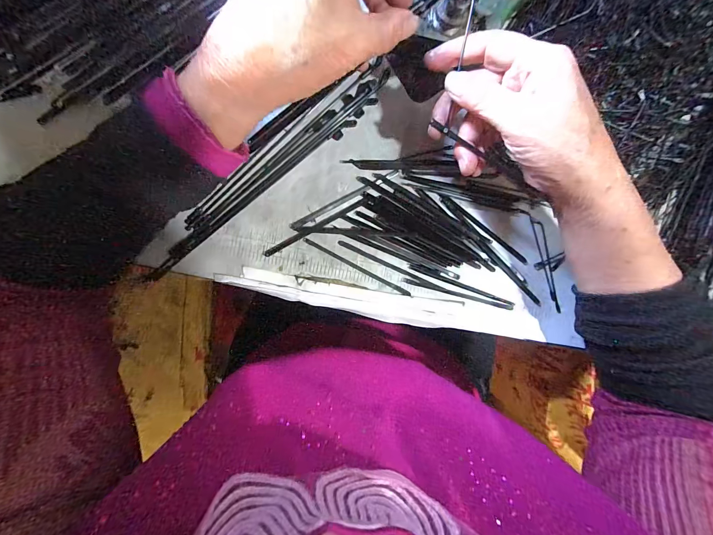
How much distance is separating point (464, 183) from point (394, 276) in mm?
100

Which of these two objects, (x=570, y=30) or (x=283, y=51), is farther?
(x=570, y=30)

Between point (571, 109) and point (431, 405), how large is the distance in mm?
226

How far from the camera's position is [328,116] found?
26.1 cm

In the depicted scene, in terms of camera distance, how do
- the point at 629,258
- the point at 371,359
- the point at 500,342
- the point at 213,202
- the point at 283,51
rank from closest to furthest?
the point at 283,51
the point at 629,258
the point at 213,202
the point at 371,359
the point at 500,342

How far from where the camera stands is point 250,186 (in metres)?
0.260

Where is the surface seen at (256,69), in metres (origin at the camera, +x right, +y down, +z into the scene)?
(-0.048, -0.095, 0.154)

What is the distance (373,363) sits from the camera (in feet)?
0.998

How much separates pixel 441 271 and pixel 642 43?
9.47 inches

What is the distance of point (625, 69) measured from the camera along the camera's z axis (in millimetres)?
261

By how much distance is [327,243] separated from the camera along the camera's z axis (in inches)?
10.61

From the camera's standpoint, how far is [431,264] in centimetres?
27.7

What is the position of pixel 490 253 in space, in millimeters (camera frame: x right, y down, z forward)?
(116, -12, 277)

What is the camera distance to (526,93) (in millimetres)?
192

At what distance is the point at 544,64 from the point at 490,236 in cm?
12.8

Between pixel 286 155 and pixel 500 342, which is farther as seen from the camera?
pixel 500 342

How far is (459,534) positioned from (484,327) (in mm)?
153

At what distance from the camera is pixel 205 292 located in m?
0.463

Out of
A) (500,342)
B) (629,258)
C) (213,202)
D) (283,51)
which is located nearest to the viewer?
(283,51)

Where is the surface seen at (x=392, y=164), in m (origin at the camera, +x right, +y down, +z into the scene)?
(0.030, -0.087, 0.269)

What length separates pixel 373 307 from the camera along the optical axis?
10.87 inches

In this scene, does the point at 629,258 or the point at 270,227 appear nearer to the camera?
the point at 629,258

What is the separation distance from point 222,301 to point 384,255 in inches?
11.56
